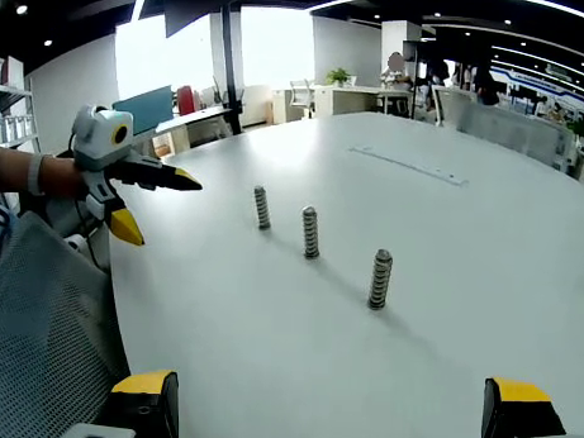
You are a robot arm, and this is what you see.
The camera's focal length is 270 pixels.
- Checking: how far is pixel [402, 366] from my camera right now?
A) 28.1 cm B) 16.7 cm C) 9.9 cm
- B
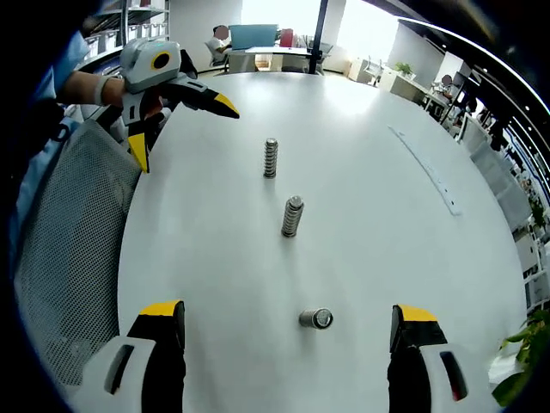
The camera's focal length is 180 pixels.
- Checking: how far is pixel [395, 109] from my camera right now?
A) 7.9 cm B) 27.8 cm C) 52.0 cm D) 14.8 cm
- C
